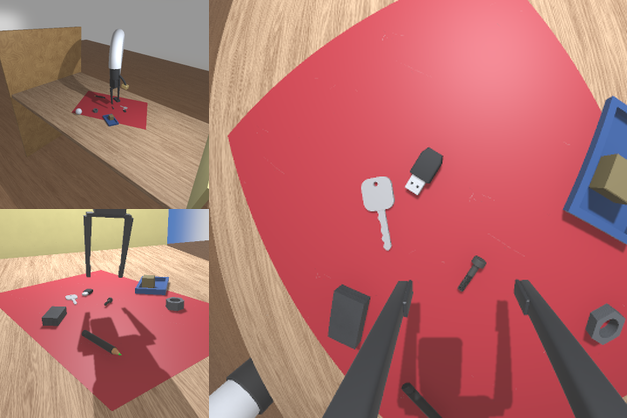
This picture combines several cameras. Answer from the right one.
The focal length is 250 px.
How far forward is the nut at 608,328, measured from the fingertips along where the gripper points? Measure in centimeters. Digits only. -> 3.1
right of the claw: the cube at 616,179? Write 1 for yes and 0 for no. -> 1
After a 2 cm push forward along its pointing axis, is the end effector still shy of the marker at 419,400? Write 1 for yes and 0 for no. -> 1
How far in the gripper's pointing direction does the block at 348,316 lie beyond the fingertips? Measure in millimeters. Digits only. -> 47
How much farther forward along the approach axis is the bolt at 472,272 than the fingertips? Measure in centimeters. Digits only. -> 4.8
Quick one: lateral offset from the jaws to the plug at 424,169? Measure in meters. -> 0.027 left
